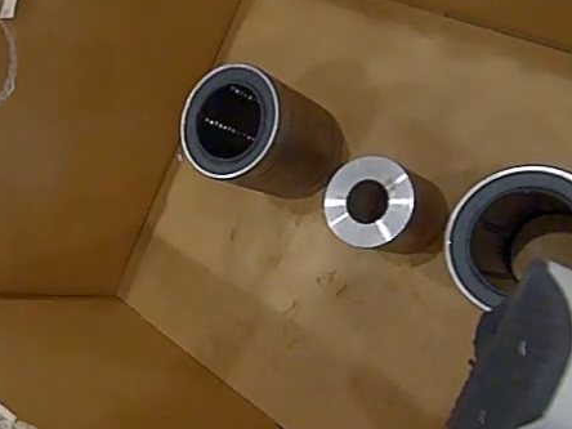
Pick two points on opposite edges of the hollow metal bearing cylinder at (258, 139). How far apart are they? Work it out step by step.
Physical size ≈ 4.6 cm
Edge pixels: (233, 182), (289, 88)
Size in pixels = √((289 − 233)² + (182 − 88)²) = 109 px
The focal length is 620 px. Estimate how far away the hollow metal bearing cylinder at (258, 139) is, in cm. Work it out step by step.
Distance = focal length × physical size ÷ size in pixels = 620 × 4.6 ÷ 109 = 26.2 cm
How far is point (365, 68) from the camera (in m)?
0.30
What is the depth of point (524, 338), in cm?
9.1
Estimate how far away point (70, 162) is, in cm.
31.8
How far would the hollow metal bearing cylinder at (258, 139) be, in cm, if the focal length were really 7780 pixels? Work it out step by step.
Distance = focal length × physical size ÷ size in pixels = 7780 × 4.6 ÷ 109 = 328.3 cm
